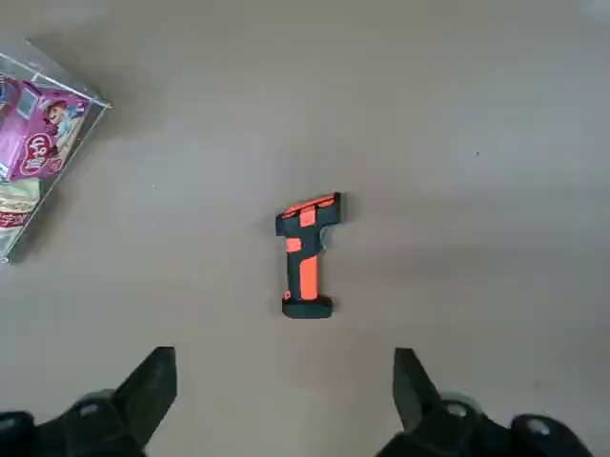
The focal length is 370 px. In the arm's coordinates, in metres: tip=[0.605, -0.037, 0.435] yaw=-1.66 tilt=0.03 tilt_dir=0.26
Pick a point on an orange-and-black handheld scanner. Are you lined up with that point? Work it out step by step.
Orange-and-black handheld scanner: at (301, 223)
Going straight down, the gripper lands at: (308, 240)
Gap right in the image ≈ -0.009 m
Gap up in the image ≈ 0.026 m
Image right, in the arm's axes = (cos(yaw), sin(yaw)) = (cos(-1.66), sin(-1.66)) = (-0.089, -0.996)
Image up, in the arm's axes = (-sin(yaw), cos(yaw)) = (0.996, -0.089)
Move = gap right · image right + gap up · image up = -0.009 · (-0.089, -0.996) + 0.026 · (0.996, -0.089) = (0.027, 0.007) m
Goal = tip + move = (0.605, -0.037) + (0.027, 0.007) = (0.632, -0.030) m
Distance to move = √(0.027² + 0.007²) = 0.028 m
Lined up (within 0.02 m)? 0.028 ≥ 0.02, so no
